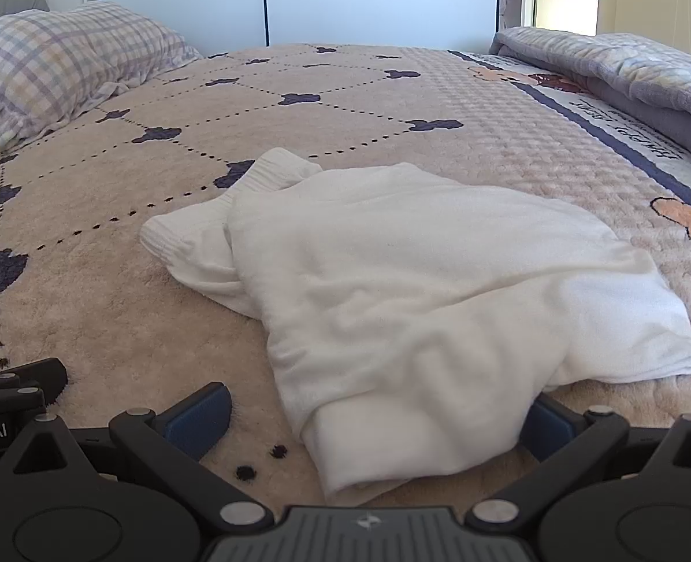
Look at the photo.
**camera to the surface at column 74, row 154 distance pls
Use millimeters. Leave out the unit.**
443

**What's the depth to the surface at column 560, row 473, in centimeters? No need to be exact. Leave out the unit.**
6

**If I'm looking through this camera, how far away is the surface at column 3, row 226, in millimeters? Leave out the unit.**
284

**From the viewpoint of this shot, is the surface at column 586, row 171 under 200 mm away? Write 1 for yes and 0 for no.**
0

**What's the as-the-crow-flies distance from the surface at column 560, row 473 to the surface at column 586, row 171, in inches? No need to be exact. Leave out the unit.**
13

